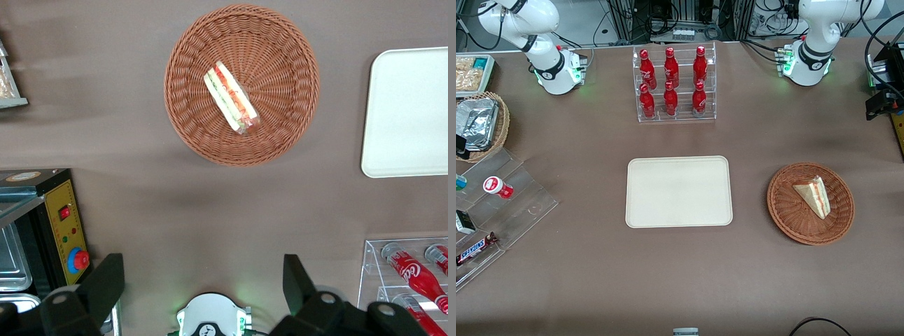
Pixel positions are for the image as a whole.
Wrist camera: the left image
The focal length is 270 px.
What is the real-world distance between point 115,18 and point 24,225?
441mm

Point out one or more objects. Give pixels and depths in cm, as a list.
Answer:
- basket (280, 133): 56.4 cm
- tray (410, 112): 57.1 cm
- sandwich (232, 97): 47.8 cm

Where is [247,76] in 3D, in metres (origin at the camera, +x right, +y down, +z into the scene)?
(0.043, -0.191, 0.541)

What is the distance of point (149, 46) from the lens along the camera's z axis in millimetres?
542

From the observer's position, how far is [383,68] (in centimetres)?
54.5

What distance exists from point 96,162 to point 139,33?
0.294 metres

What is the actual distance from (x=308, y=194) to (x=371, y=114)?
219mm

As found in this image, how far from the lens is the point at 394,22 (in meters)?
0.521

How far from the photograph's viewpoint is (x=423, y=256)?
2.230 feet

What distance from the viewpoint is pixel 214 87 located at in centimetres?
50.4

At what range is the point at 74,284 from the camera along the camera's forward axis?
617mm

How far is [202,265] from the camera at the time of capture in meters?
0.701

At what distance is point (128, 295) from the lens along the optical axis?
2.412 feet

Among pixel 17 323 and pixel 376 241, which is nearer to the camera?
pixel 17 323

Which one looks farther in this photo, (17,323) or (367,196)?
(367,196)

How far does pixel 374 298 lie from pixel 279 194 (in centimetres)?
40.2

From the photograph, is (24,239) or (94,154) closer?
(24,239)

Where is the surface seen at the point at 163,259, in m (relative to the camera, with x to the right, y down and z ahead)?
(-0.161, 0.228, 0.698)
